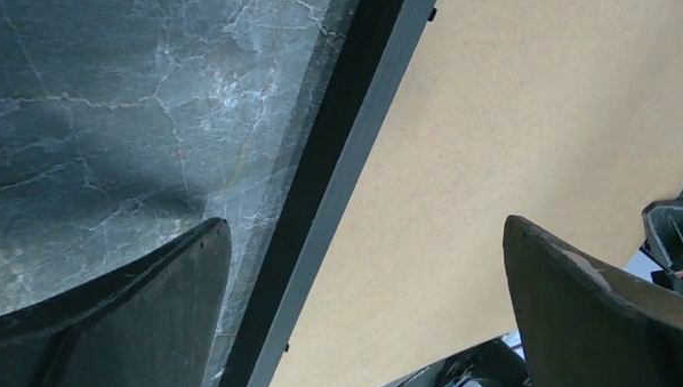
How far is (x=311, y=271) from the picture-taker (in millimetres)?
197

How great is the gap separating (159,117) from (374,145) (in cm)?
7.9

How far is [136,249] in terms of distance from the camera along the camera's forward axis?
14.3 centimetres

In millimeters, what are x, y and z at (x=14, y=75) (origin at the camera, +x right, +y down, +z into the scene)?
(-62, -22, 95)

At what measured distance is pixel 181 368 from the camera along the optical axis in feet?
0.37

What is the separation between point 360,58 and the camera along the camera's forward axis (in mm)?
150

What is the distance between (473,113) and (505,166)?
0.200 feet

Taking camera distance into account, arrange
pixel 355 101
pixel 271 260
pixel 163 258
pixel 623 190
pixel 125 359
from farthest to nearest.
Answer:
pixel 623 190 → pixel 271 260 → pixel 355 101 → pixel 163 258 → pixel 125 359

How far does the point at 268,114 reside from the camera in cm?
14.6

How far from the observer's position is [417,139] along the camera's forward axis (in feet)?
0.64

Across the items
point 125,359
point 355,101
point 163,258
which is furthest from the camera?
point 355,101

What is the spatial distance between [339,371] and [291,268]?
0.433ft

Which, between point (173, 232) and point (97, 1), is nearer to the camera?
point (97, 1)

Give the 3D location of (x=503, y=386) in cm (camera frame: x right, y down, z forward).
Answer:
(19.9, 23.6, 60.6)

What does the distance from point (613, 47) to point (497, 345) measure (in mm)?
472

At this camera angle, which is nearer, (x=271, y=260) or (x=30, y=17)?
(x=30, y=17)

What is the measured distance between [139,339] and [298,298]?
11.0 centimetres

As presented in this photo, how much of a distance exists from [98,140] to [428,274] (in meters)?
0.21

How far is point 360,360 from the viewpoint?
0.30 meters

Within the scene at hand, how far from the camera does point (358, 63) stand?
0.15m

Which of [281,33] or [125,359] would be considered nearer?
[125,359]

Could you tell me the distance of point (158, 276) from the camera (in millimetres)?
101

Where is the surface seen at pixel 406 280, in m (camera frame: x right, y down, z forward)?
(0.036, 0.047, 0.271)
